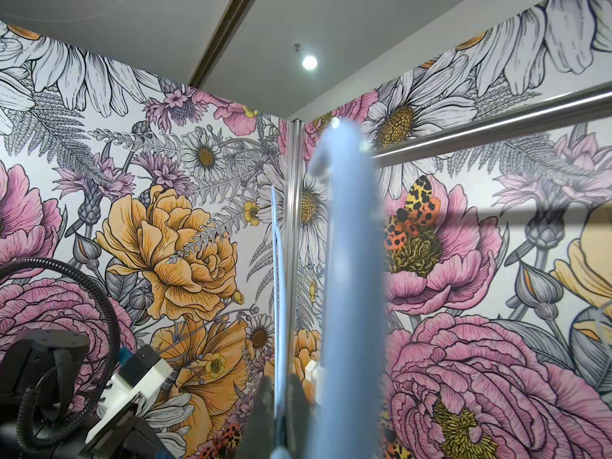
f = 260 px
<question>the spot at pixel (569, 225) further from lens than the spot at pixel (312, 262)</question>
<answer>No.</answer>
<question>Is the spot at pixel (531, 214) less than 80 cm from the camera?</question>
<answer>Yes.</answer>
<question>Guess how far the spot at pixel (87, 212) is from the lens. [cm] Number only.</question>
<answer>49</answer>
